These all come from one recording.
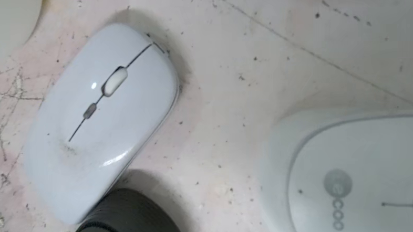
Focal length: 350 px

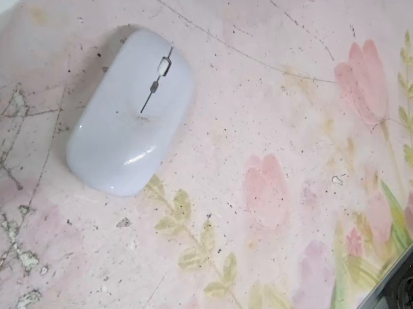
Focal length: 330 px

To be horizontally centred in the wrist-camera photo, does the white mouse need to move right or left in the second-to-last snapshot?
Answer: right
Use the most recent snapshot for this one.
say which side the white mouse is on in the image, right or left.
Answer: left
